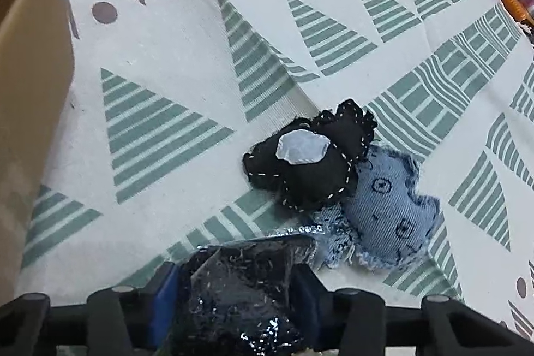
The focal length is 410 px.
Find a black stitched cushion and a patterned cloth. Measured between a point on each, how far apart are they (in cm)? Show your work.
Black stitched cushion: at (307, 159), depth ≈ 18.9 cm
Patterned cloth: at (187, 41), depth ≈ 22.4 cm
Gap in the image plane ≈ 9.2 cm
Depth gap = 22.4 − 18.9 = 3.5 cm
Total distance = √(gap in the image plane² + depth gap²) = √(9.2² + 3.5²) = 9.8 cm
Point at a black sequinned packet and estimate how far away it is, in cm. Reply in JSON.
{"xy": [241, 303], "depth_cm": 13.6}
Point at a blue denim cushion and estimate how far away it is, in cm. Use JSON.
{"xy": [391, 211], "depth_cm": 18.6}
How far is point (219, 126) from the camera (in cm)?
21.4
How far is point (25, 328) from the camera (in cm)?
7.6
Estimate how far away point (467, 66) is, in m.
0.319
